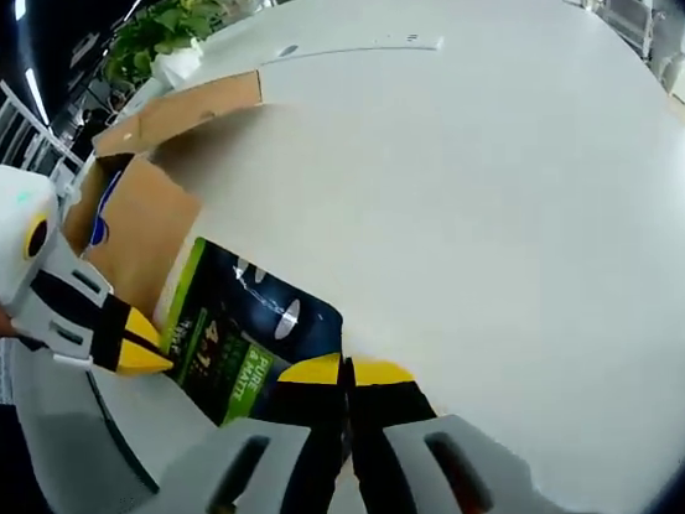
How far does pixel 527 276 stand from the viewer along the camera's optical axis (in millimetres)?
120

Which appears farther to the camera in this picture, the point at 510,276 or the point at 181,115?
the point at 181,115

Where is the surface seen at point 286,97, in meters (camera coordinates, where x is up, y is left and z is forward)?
(0.187, 0.066, 0.261)

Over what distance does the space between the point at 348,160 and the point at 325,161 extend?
0.79 inches

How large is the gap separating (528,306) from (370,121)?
0.603 ft

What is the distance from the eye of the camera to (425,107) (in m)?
0.189

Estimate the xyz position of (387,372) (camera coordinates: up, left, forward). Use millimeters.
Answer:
(-45, -17, 93)

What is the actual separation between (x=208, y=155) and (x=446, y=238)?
27.6 centimetres

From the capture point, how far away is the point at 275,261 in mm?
177

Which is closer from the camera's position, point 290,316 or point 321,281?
point 290,316

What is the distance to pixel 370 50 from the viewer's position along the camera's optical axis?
0.257m

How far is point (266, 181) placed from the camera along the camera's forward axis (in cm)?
21.0

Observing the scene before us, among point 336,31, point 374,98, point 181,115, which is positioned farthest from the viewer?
point 336,31

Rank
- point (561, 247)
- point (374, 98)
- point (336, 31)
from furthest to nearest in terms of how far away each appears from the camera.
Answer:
point (336, 31) > point (374, 98) > point (561, 247)

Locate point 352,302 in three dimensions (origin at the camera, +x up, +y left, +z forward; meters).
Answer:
(-0.026, -0.006, 0.149)

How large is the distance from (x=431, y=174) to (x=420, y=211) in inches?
1.21

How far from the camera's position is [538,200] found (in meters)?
0.132

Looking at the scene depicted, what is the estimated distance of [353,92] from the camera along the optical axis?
0.739 feet

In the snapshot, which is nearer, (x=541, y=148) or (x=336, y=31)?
(x=541, y=148)

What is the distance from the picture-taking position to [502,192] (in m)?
0.142

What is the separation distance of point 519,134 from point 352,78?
0.185m

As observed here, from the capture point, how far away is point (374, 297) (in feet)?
0.479

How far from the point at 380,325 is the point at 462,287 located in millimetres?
49
